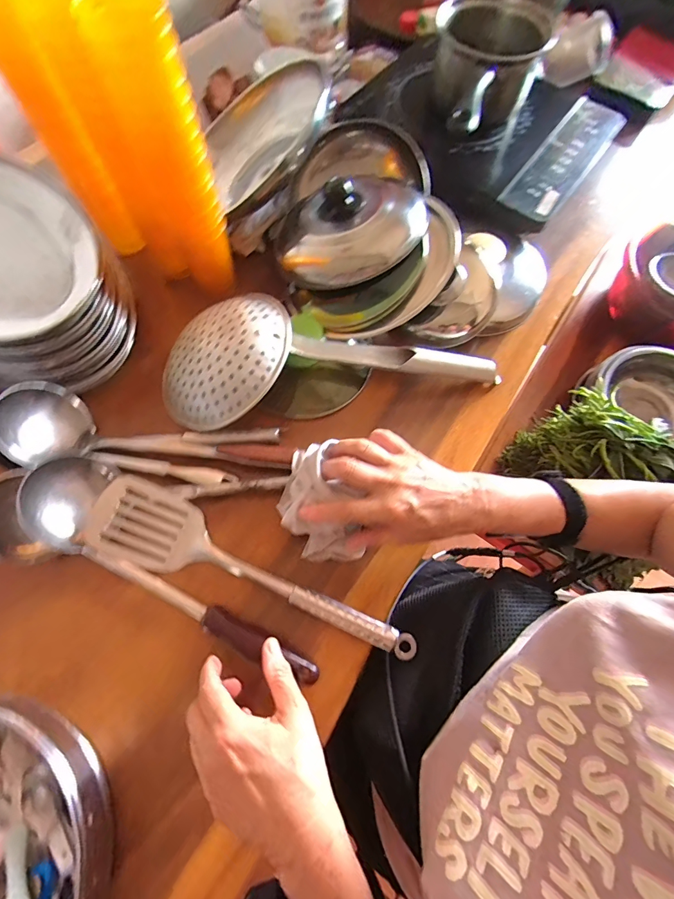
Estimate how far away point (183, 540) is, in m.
0.364
